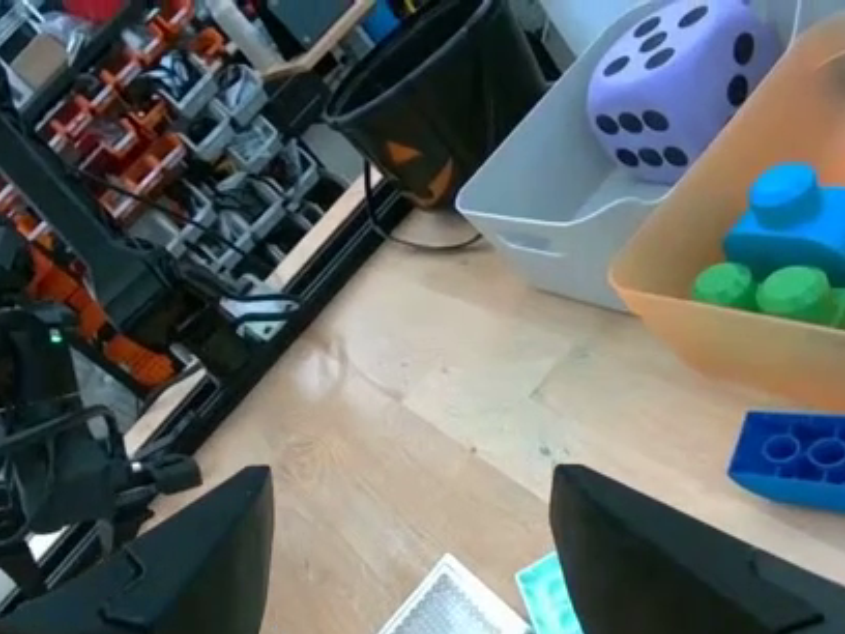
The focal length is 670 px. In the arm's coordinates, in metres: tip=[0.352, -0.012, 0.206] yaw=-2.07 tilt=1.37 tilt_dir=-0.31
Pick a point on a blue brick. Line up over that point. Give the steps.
Blue brick: pixel (814, 458)
Where the gripper would land: below the image
Error right in the image ~ 0.061 m
Error up in the image ~ 0.110 m
Image right, in the arm's axes = (cos(yaw), sin(yaw)) = (cos(-2.07), sin(-2.07)) = (-0.479, -0.878)
Image up, in the arm's axes = (-sin(yaw), cos(yaw)) = (0.878, -0.479)
Move = error right * image right + error up * image up = 0.061 * (-0.479, -0.878) + 0.110 * (0.878, -0.479) = (0.067, -0.106) m
Goal = tip + move = (0.352, -0.012) + (0.067, -0.106) = (0.419, -0.118) m
Distance to move = sqrt(0.067**2 + (-0.106)**2) = 0.125 m
Lined up already (within 0.02 m)? 0.125 >= 0.02, so no
